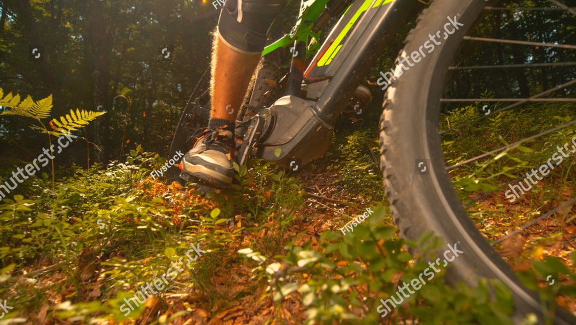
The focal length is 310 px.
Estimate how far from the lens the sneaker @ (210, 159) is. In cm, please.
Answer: 84.1 cm
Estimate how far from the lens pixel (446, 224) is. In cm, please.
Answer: 46.0 cm
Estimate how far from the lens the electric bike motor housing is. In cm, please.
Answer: 80.6 cm
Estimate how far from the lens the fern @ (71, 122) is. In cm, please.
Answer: 84.1 cm
